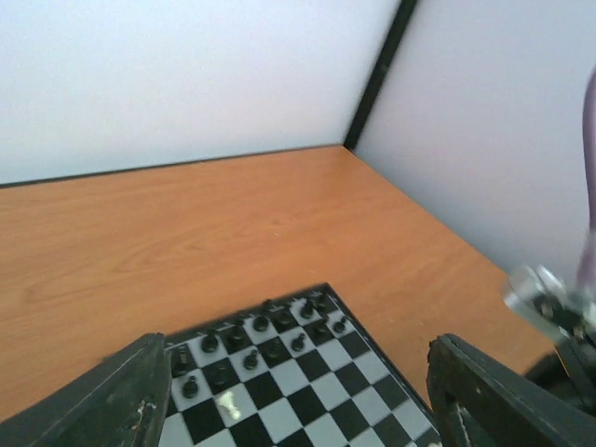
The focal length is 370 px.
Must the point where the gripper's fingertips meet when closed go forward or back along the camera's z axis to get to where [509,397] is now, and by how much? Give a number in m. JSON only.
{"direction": "back", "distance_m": 0.032}

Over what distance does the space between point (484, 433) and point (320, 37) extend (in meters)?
0.740

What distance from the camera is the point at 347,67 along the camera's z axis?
0.796m

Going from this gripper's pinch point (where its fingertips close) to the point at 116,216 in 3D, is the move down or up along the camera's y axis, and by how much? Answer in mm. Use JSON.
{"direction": "up", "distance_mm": 46}

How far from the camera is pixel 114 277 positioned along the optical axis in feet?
1.415

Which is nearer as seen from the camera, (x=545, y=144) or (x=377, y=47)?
(x=545, y=144)

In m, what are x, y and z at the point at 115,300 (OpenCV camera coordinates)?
(-0.202, 0.085, 0.408)

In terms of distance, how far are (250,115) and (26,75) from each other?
36.7 cm

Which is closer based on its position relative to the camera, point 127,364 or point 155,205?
point 127,364

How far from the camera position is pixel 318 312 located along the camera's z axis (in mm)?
455

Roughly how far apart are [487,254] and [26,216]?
80.8 cm

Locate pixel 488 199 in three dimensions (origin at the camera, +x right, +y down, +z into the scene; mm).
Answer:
(392, -50, 734)

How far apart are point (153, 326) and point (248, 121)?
0.462m

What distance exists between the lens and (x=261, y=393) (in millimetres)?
354

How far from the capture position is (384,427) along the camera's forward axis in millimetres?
362

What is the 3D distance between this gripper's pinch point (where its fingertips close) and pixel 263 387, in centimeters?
29.5

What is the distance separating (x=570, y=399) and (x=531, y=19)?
662 mm

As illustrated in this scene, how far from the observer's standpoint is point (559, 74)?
23.77 inches

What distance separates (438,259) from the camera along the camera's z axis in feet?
2.110

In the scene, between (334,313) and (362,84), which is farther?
(362,84)

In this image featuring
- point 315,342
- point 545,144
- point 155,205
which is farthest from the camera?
point 545,144

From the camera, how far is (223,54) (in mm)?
601

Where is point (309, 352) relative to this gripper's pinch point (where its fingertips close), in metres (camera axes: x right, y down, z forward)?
(0.015, 0.108, 0.310)

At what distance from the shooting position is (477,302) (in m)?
0.580

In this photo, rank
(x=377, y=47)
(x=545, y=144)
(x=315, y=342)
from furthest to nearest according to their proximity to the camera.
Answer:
(x=377, y=47) → (x=545, y=144) → (x=315, y=342)

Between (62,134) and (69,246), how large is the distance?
0.189 meters

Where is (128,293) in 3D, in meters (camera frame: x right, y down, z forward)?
(-0.192, 0.080, 0.419)
